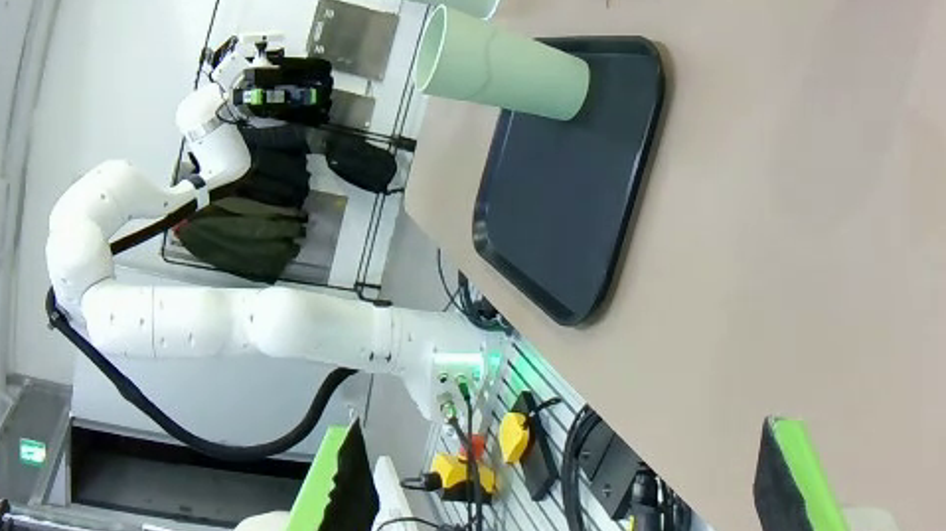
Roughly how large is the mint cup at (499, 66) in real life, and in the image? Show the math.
True span ≈ 17.3 cm
Edge pixels: (419, 46), (587, 88)
Span in the image = √((587 - 419)² + (88 - 46)²) = 173 px
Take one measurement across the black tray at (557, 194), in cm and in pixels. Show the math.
True span ≈ 26.4 cm
Edge pixels: (527, 297), (602, 38)
Span in the image = √((602 - 527)² + (297 - 38)²) = 270 px
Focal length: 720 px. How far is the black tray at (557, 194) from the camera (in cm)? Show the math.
Distance from the camera = focal length · true span / span in the image = 720 · 26.4 / 270 = 70.4 cm
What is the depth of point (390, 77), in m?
4.426
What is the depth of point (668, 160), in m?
0.561
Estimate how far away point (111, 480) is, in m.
4.727
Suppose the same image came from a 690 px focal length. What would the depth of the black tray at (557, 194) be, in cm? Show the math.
Distance from the camera = focal length · true span / span in the image = 690 · 26.4 / 270 = 67.5 cm
